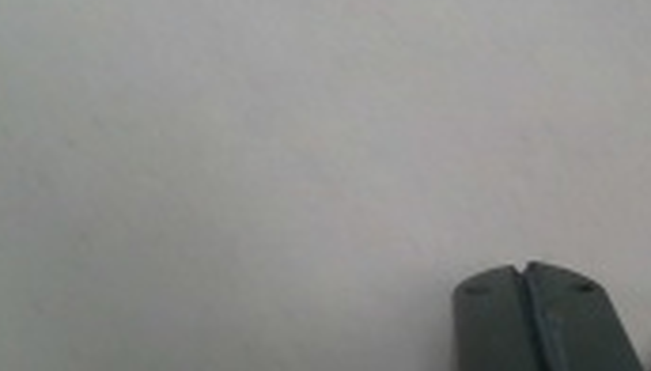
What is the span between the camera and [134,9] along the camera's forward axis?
13.7 cm

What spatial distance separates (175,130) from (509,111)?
5.0 centimetres

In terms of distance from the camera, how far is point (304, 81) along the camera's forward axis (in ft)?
0.418

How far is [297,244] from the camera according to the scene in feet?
0.393

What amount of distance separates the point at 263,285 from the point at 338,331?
0.013 m

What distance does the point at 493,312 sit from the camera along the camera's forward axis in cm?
8.6

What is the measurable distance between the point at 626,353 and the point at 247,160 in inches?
2.59

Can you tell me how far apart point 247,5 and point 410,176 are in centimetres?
3.8

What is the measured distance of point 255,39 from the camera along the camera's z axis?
13.1cm

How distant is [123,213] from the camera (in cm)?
12.6

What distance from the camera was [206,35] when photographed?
133mm

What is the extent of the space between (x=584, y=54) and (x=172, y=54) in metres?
0.062

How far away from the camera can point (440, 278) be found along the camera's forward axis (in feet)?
0.375

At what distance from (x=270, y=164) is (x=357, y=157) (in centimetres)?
1.3

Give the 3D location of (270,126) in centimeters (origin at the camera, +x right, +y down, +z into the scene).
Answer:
(-0.8, -0.8, 12.6)

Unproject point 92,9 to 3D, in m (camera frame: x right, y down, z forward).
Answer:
(-0.035, -0.027, 0.138)

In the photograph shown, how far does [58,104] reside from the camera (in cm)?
13.4

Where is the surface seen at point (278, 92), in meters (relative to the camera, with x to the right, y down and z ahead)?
(-0.007, -0.014, 0.128)
